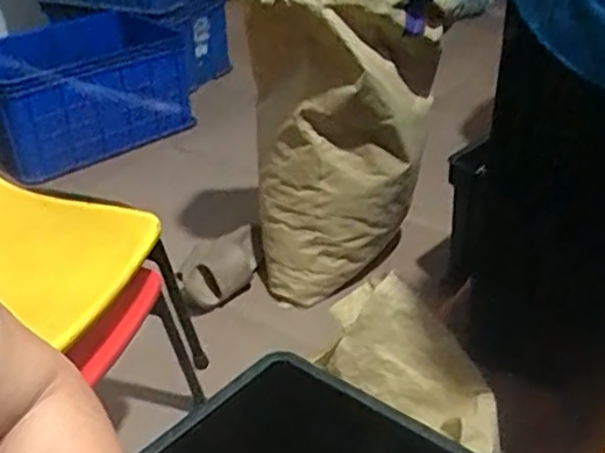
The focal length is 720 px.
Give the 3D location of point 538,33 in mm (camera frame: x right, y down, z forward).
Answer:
(268, -220, 809)

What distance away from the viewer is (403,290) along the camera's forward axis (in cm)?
114.4

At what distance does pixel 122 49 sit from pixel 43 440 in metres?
2.48

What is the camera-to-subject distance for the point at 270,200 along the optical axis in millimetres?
1505

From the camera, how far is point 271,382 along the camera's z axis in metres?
0.96

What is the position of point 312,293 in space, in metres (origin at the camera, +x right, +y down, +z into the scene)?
(0.021, 0.142, 1.513)

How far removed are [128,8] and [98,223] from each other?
5.474 feet

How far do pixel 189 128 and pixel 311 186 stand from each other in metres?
1.38

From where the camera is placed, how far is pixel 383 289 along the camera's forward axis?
45.86 inches

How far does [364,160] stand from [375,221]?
0.528ft

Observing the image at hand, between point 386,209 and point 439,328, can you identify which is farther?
point 386,209

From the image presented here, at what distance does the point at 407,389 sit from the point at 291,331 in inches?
18.21

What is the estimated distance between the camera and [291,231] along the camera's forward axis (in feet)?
4.86

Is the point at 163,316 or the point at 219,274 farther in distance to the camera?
the point at 219,274

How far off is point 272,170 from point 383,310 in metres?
0.47

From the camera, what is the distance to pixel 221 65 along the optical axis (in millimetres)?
2693

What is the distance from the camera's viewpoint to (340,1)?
1.28 metres

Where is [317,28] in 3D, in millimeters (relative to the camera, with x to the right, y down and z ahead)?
(24, -327, 1180)

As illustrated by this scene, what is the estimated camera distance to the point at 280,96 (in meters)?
1.35

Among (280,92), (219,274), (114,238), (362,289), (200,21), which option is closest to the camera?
(114,238)

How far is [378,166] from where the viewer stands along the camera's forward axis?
1440 mm

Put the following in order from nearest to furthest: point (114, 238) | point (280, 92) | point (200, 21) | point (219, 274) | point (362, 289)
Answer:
1. point (114, 238)
2. point (362, 289)
3. point (280, 92)
4. point (219, 274)
5. point (200, 21)

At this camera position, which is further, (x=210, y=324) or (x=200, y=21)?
(x=200, y=21)
